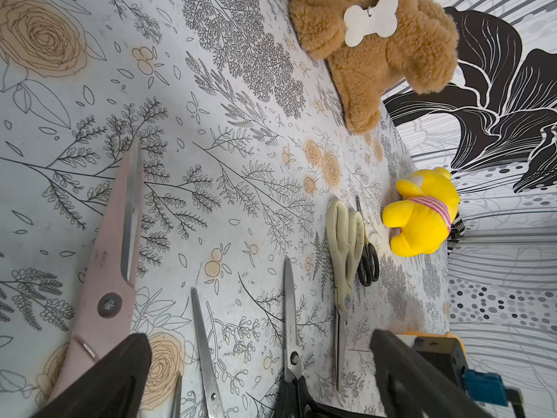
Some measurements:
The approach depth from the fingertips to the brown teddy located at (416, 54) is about 24.4 cm.
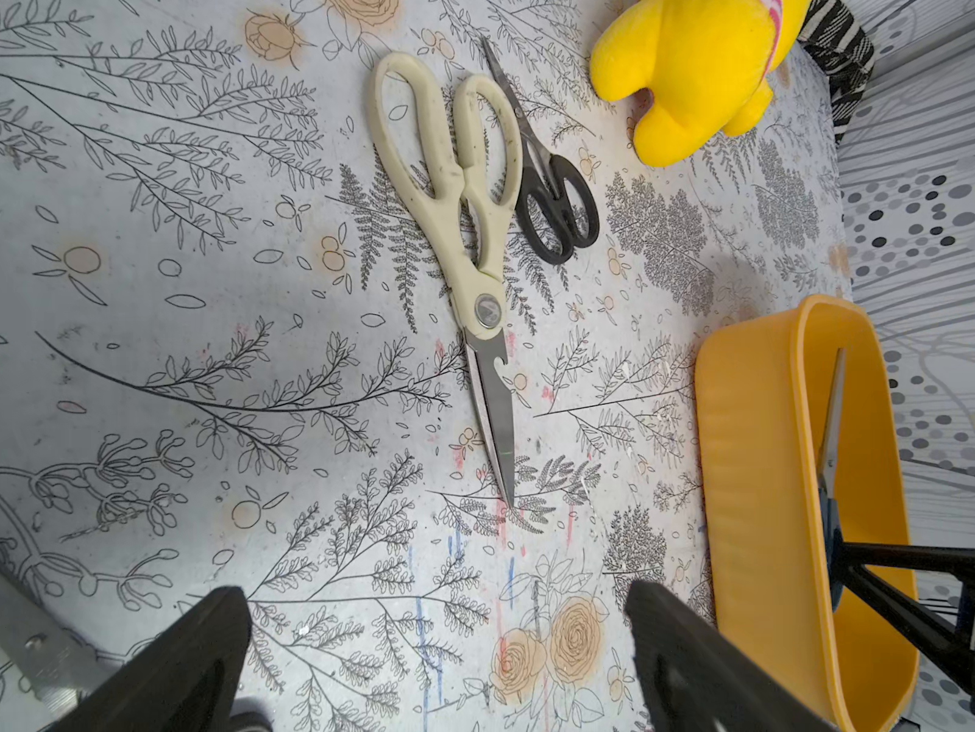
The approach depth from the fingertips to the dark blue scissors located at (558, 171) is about 19.0 cm.
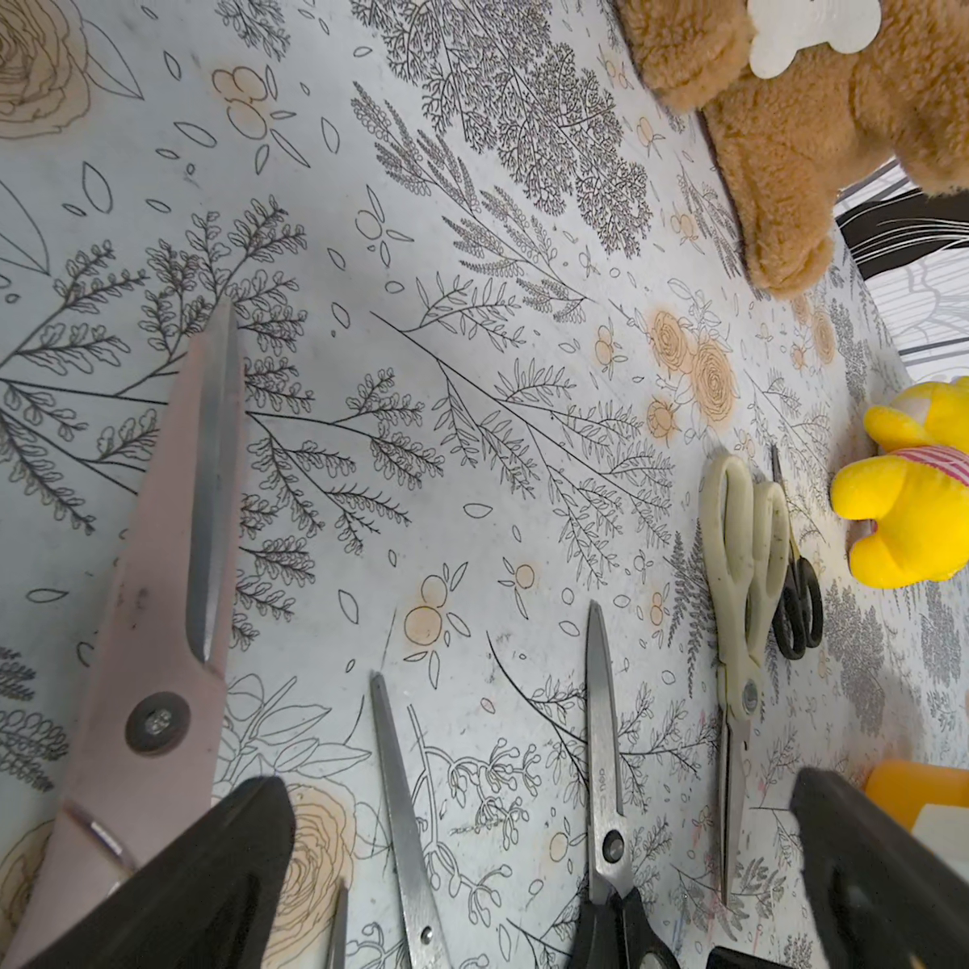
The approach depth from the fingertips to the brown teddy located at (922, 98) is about 23.1 cm.
